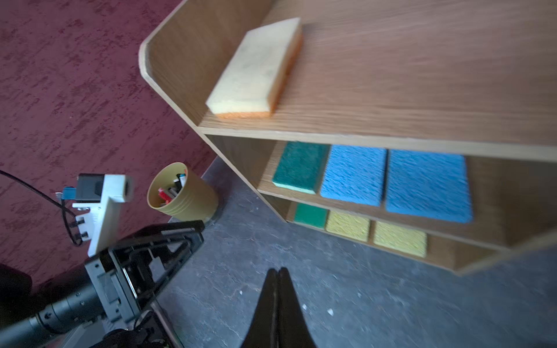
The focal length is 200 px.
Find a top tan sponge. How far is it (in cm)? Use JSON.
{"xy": [244, 96], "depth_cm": 17.4}
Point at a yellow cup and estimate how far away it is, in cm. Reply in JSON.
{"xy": [194, 204], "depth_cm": 47.2}
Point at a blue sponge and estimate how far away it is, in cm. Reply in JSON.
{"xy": [428, 191], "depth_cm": 22.4}
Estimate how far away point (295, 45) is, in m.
0.202
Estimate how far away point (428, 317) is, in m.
0.306
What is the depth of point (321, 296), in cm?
37.2
